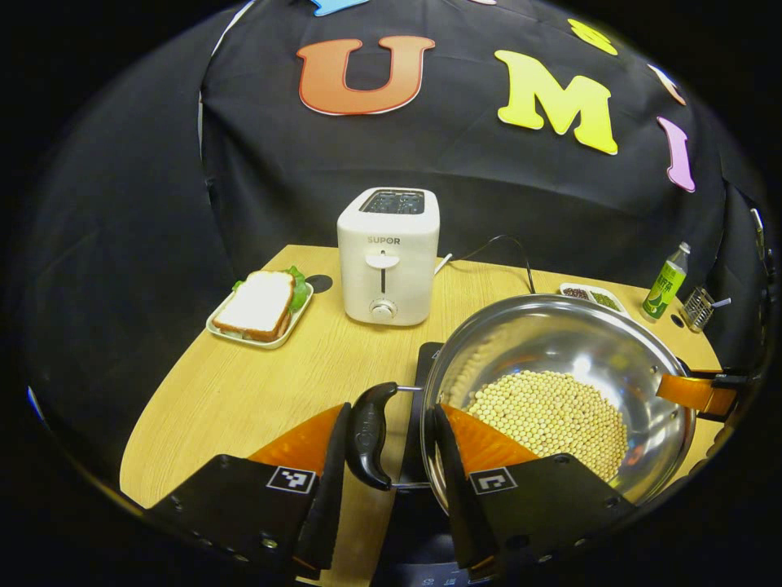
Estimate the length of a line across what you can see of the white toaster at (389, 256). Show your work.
Physical size ≈ 10.7 cm
Endpoints: (340, 256), (436, 256)
Size in pixels = 436 − 340 = 96 px
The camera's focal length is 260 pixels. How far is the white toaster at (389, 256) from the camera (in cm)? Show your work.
Depth = focal length × physical size ÷ size in pixels = 260 × 10.7 ÷ 96 = 29.0 cm
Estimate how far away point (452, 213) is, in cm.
54.9
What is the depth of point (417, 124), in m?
0.430
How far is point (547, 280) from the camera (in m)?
0.476
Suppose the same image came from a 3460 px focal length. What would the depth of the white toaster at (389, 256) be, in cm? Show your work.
Depth = focal length × physical size ÷ size in pixels = 3460 × 10.7 ÷ 96 = 385.6 cm
